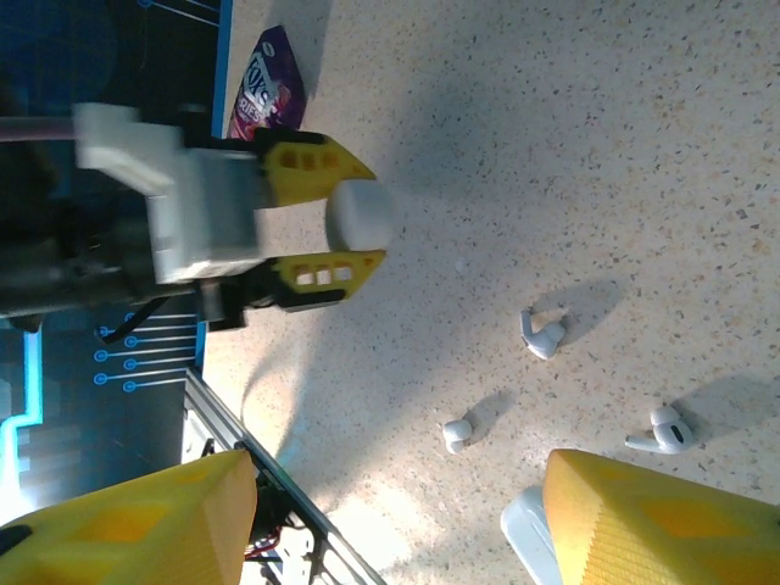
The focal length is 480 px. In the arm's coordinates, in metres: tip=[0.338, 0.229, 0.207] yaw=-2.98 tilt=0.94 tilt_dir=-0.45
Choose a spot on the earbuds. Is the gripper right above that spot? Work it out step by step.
Earbuds: at (542, 332)
Where the gripper would land: (707, 372)
Gap right in the image ~ -0.079 m
Gap up in the image ~ 0.017 m
Image right, in the arm's axes = (cos(yaw), sin(yaw)) = (cos(-2.98), sin(-2.98)) = (-0.987, -0.161)
Image up, in the arm's axes = (-sin(yaw), cos(yaw)) = (0.161, -0.987)
Move = gap right * image right + gap up * image up = -0.079 * (-0.987, -0.161) + 0.017 * (0.161, -0.987) = (0.081, -0.004) m
Target = tip + move = (0.338, 0.229) + (0.081, -0.004) = (0.419, 0.225) m
Distance to move = sqrt(0.081**2 + (-0.004)**2) = 0.081 m
Lined up (within 0.02 m)? 0.081 >= 0.02, so no
